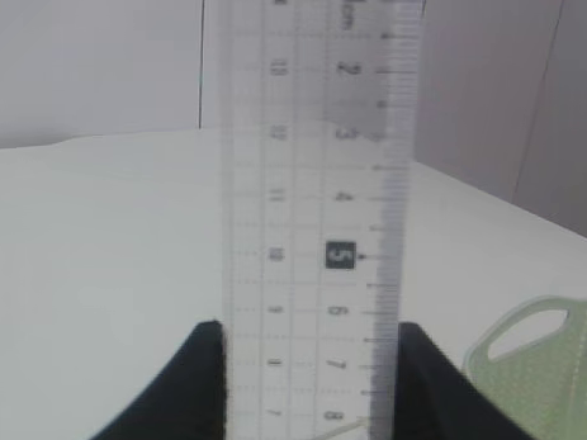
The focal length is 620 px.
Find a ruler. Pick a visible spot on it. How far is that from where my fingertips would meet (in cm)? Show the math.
Where the fingertips would meet: pixel (307, 367), depth ≈ 12.0 cm
Ruler: pixel (322, 4), depth ≈ 9.7 cm
Forward = object depth - fingertip depth = 9.7 - 12.0 = -2.3 cm
Right of the fingertips ≈ 0.2 cm
Down from the fingertips ≈ -6.3 cm
Total distance = sqrt(forward^2 + right^2 + down^2) = sqrt((-2.3)^2 + 0.2^2 + (-6.3)^2) = 6.7 cm
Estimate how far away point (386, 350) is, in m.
0.111
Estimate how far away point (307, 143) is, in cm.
10.1
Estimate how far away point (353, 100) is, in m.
0.100
